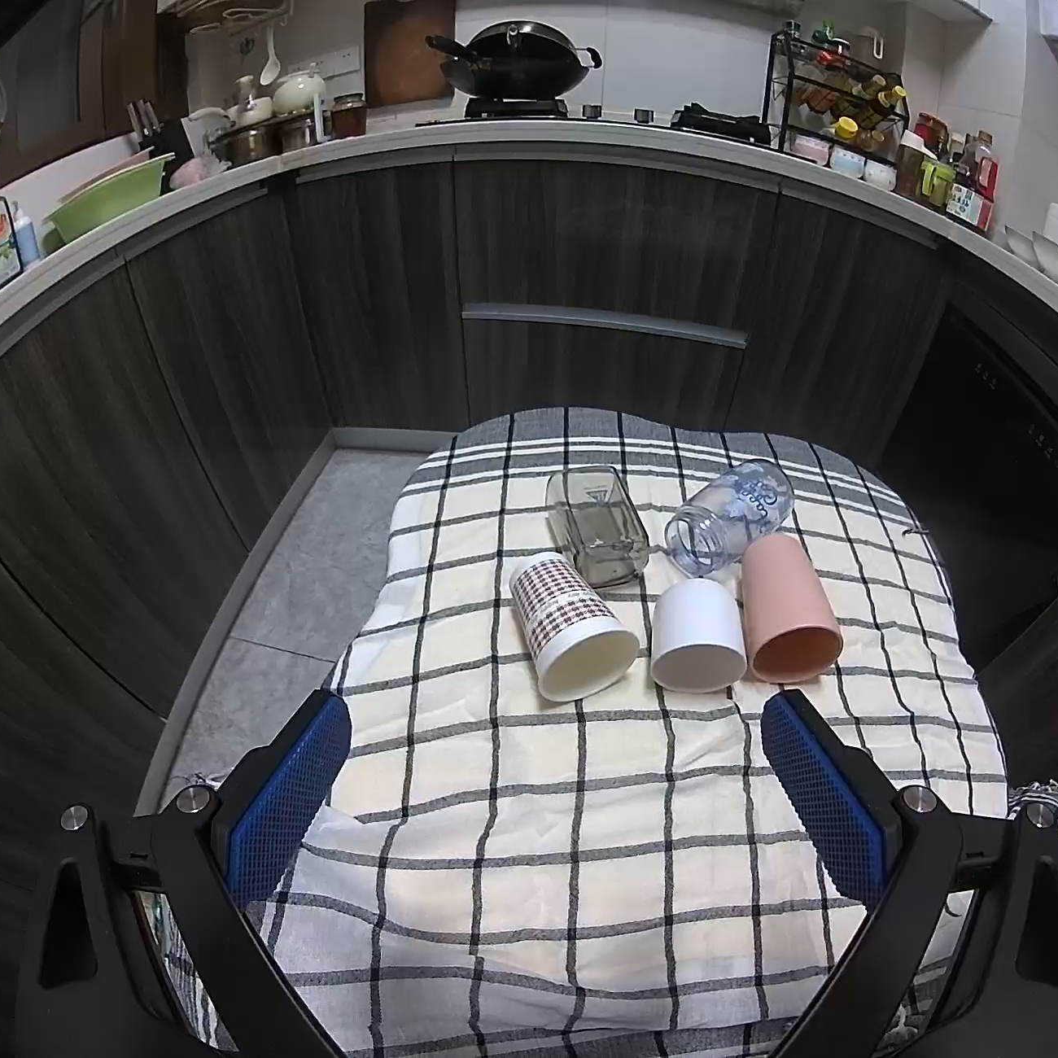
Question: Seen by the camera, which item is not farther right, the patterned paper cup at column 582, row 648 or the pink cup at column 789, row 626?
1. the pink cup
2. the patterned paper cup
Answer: 2

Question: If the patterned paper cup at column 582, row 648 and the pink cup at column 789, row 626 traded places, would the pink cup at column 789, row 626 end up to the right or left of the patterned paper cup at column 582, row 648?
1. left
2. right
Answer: 1

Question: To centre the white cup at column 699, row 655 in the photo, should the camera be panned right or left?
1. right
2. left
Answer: 1

